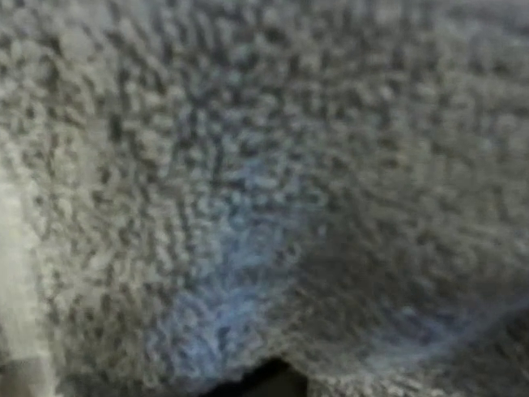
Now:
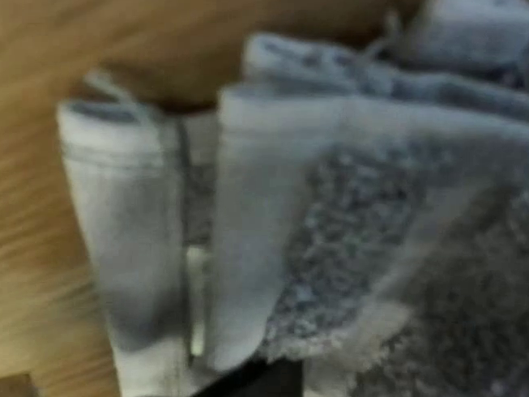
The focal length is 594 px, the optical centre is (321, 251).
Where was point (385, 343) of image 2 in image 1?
out of view
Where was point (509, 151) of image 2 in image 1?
out of view
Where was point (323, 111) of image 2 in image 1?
out of view
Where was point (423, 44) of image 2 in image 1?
out of view
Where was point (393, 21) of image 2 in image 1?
out of view
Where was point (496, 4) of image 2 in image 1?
out of view
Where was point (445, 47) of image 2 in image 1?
out of view
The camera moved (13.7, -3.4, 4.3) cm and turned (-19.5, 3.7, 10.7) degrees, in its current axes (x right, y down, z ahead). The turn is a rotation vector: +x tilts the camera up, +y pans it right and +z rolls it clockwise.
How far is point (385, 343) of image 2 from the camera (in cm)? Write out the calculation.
In image 1: out of view, so can't triangulate
Depth by eye ≈ 12.8 cm
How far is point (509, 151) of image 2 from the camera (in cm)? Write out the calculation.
In image 1: out of view, so can't triangulate
Depth by eye ≈ 9.8 cm
